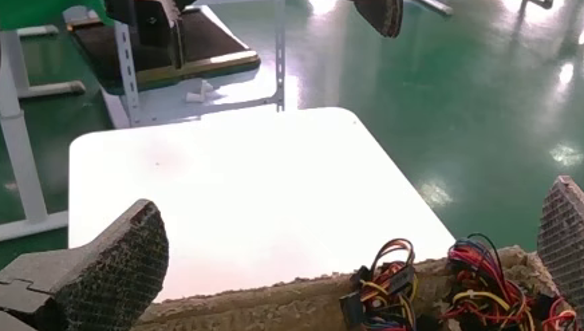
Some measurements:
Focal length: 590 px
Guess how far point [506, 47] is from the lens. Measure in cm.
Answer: Looks like 323.1 cm.
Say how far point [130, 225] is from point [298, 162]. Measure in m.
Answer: I get 0.932 m.
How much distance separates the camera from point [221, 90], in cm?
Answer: Roughly 194.5 cm from the viewpoint.
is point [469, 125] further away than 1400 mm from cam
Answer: Yes
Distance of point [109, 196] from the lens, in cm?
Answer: Its depth is about 98.1 cm.
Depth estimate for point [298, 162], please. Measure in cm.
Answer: It's 106.1 cm away.
